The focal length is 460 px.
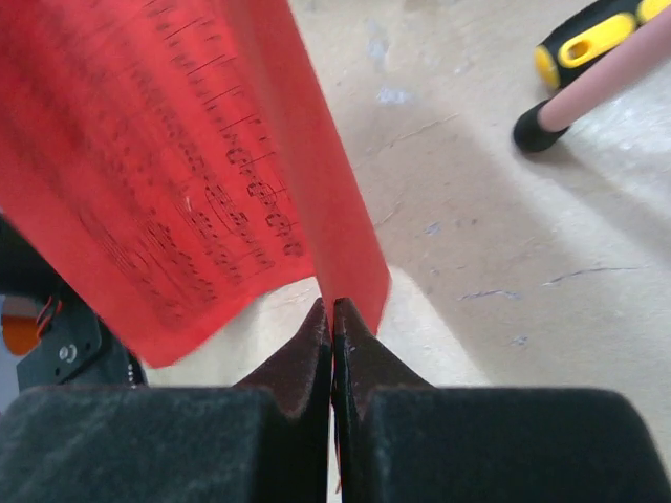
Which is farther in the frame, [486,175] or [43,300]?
[43,300]

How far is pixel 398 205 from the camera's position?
0.252m

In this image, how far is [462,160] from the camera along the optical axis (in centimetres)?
23.9

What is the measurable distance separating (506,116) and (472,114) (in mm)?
18

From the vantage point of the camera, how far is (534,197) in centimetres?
21.7

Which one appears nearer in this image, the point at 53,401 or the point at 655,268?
the point at 53,401

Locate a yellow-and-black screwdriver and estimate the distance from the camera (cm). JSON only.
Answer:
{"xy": [599, 37], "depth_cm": 19.0}

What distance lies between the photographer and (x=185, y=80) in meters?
0.210

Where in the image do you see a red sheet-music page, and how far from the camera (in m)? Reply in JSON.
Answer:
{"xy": [127, 136], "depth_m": 0.217}

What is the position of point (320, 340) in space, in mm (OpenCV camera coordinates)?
(-3, 20, 103)

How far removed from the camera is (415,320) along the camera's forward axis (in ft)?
0.765

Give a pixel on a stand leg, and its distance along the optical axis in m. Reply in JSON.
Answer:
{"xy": [620, 73], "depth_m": 0.148}

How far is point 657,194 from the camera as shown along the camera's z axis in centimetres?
19.2

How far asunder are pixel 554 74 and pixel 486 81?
0.044 metres

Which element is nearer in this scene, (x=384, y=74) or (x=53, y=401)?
(x=53, y=401)

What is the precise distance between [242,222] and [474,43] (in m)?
0.161

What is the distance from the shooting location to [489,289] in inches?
8.60

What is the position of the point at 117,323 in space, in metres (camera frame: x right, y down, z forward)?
(-0.118, 0.039, 0.247)

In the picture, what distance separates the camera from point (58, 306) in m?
0.371

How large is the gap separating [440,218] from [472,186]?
2.3 centimetres
